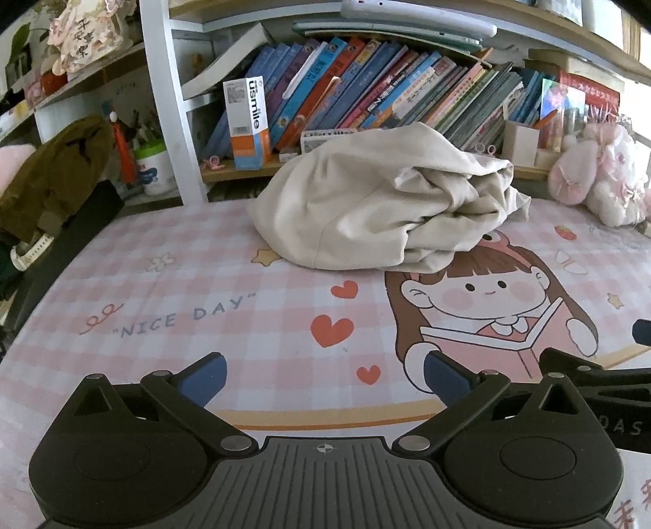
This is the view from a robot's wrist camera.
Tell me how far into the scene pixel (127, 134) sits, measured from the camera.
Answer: 53.1 centimeters
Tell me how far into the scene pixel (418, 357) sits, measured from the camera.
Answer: 20.9 centimeters
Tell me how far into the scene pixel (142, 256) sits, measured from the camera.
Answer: 35.0 centimeters
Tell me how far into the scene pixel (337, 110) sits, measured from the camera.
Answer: 43.7 centimeters
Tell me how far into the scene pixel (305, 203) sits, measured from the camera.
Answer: 32.3 centimeters
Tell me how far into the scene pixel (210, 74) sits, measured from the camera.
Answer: 35.9 centimeters
